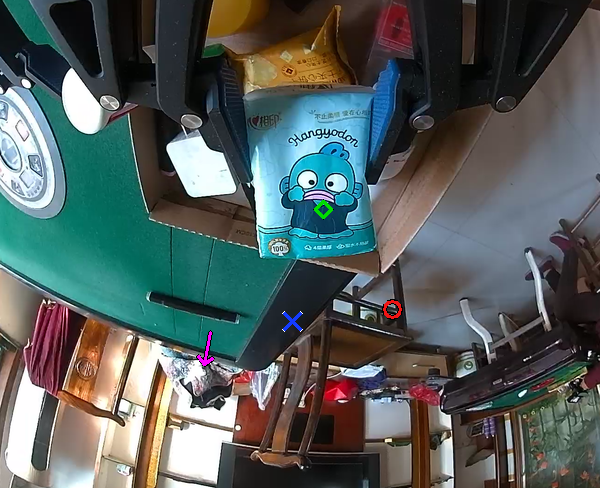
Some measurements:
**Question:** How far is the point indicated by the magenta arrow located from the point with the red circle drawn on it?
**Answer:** 47.2 inches

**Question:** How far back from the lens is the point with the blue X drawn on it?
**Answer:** 15.7 inches

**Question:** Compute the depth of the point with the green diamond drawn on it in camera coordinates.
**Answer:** 4.4 inches

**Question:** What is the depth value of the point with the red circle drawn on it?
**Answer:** 45.8 inches

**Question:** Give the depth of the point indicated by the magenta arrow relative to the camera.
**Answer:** 63.7 inches

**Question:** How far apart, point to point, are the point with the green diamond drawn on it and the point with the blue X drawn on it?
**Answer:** 12.4 inches

